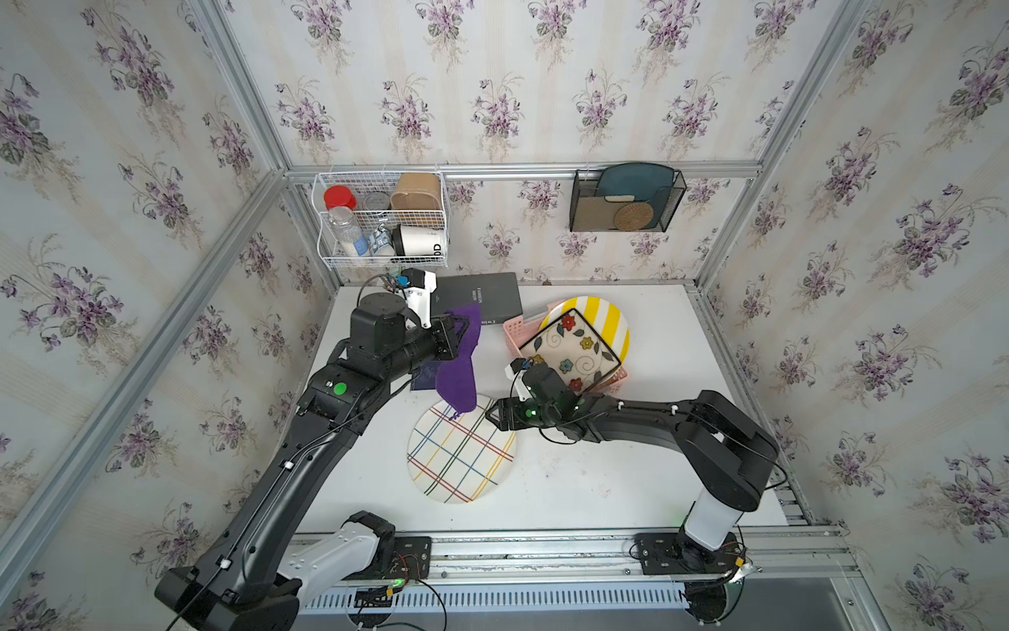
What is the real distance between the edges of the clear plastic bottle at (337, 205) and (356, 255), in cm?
12.1
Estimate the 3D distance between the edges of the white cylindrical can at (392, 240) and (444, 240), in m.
0.124
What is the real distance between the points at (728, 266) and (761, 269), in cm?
15.4
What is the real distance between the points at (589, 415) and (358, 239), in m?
0.676
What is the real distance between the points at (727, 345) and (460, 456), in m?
0.840
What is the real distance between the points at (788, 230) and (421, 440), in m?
1.012
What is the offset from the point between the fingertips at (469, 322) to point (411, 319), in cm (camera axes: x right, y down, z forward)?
-5.8, -0.6, -17.4
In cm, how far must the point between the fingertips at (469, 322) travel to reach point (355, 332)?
23.3
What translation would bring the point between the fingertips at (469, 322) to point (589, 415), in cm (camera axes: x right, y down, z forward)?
20.1, 15.1, -4.3
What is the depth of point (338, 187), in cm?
94.4
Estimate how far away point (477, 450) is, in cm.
86.4
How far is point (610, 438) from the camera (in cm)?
62.9
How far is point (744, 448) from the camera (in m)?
0.460
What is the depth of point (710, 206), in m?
1.074
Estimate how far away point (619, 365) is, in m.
0.926
